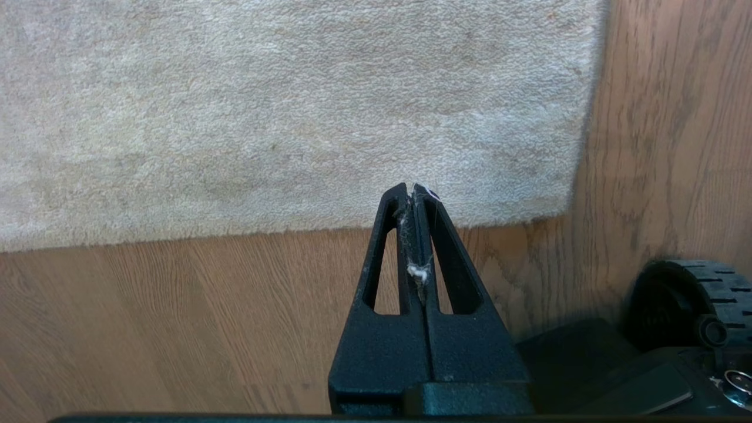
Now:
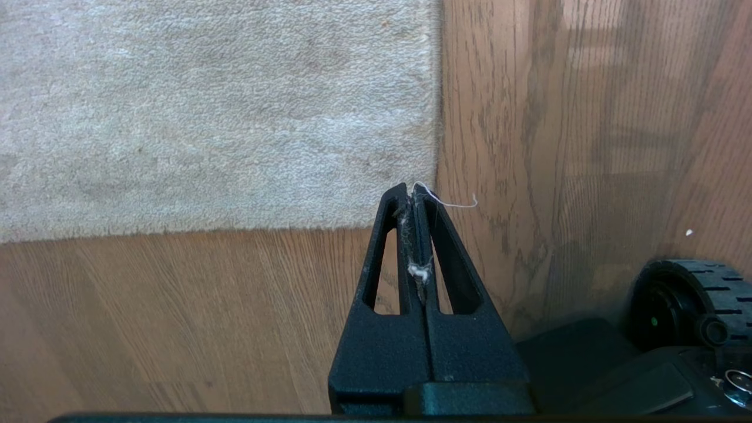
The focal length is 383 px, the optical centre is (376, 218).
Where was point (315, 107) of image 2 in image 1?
[464, 101]
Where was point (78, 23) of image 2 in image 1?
[229, 17]
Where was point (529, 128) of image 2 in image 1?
[678, 122]
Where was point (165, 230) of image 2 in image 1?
[287, 229]
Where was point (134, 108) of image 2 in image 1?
[274, 104]
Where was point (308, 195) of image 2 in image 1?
[447, 193]
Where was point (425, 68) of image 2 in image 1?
[586, 61]
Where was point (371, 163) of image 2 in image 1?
[519, 159]
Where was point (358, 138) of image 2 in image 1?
[508, 134]
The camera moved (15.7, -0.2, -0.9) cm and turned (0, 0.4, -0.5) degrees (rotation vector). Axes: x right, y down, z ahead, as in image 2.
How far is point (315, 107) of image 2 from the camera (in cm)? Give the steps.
Same point in image 1: (464, 101)
Lens distortion: small
Without the rotation = (464, 101) rotated by (0, -0.4, 0.5) degrees = (462, 102)
Shift in x = 462 - 315 = 147 px
Pixels from centre = 462 - 376 = 86 px
Depth = (focal length * move right - pixels from centre * move ahead) / shift = (383 * 15.7 - 86 * (-0.9)) / 147 = (6013.1 - (-77.4)) / 147 = 6090.5 / 147 = 41.4 cm
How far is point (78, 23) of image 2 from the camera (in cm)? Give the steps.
Same point in image 1: (229, 17)
Lens distortion: small
Without the rotation = (229, 17) rotated by (0, -0.4, 0.5) degrees = (228, 15)
Shift in x = 228 - 78 = 150 px
Pixels from centre = 228 - 376 = -148 px
Depth = (focal length * move right - pixels from centre * move ahead) / shift = (383 * 15.7 - (-148) * (-0.9)) / 150 = (6013.1 - 133.2) / 150 = 5879.9 / 150 = 39.2 cm
